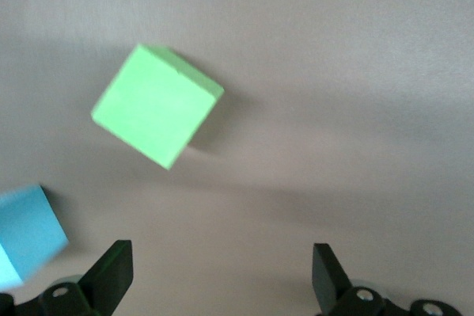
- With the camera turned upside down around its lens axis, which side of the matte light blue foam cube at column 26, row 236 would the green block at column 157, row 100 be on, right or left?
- left
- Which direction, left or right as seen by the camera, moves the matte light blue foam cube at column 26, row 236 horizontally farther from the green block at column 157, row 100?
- left
